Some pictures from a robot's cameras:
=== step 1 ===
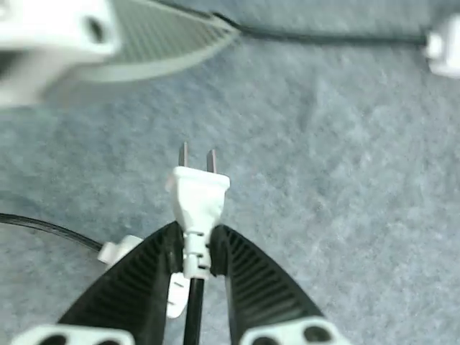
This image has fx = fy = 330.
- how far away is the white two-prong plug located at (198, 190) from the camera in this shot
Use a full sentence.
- The white two-prong plug located at (198, 190) appears at a camera distance of 12.6 cm.
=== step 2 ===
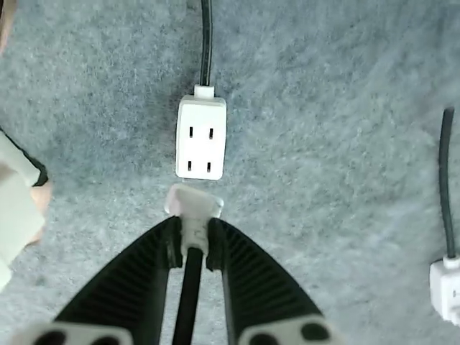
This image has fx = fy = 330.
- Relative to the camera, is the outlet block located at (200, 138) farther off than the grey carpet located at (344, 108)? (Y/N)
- N
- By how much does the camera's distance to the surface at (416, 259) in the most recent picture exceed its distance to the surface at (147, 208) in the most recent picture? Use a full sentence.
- From the camera, the surface at (416, 259) in the most recent picture is more distant than the surface at (147, 208) in the most recent picture by 6.8 cm.
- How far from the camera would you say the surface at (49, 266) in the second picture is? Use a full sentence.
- The surface at (49, 266) in the second picture is at a depth of 25.6 cm.
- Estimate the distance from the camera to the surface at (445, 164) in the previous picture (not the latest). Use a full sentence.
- Measured from the camera, the surface at (445, 164) in the previous picture (not the latest) is 22.7 cm away.
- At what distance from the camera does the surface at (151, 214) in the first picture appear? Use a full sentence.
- The surface at (151, 214) in the first picture sits 21.2 cm from the camera.
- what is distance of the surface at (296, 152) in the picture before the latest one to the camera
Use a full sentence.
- Relative to the camera, the surface at (296, 152) in the picture before the latest one sits at a depth of 21.7 cm.
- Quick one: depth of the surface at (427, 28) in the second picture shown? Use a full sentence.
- The camera's distance to the surface at (427, 28) in the second picture shown comes out to 21.9 cm.
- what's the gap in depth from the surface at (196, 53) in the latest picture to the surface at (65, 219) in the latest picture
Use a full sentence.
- Relative to the camera, the surface at (65, 219) in the latest picture is deeper than the surface at (196, 53) in the latest picture by 3.8 cm.
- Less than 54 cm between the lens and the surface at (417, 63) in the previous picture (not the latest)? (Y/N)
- Y
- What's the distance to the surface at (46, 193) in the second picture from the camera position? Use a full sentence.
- The surface at (46, 193) in the second picture appears at a camera distance of 22.9 cm.
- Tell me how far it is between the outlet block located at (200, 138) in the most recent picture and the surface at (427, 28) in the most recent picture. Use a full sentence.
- The 3D distance between the outlet block located at (200, 138) in the most recent picture and the surface at (427, 28) in the most recent picture comes to 17.0 cm.
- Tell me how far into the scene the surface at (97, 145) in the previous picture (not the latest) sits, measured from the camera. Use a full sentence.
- From the lens, the surface at (97, 145) in the previous picture (not the latest) is about 20.5 cm away.
